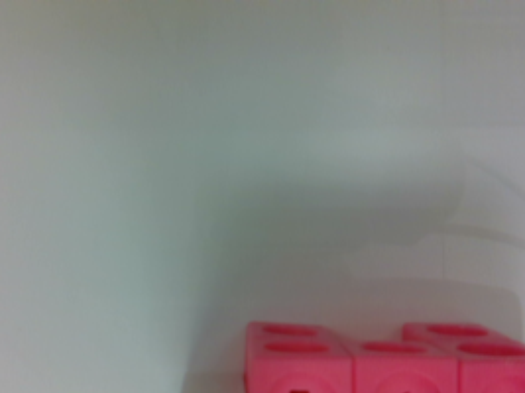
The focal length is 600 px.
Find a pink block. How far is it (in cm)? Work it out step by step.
Pixel: (299, 368)
Edges: (248, 391), (350, 391)
Apparent span = 350 - 248 = 102 px
Real span ~ 1.9 cm
Depth = focal length * real span / apparent span = 600 * 1.9 / 102 = 11.2 cm
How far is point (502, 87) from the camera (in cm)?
15.1
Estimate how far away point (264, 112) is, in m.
0.150
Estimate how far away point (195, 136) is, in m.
0.150
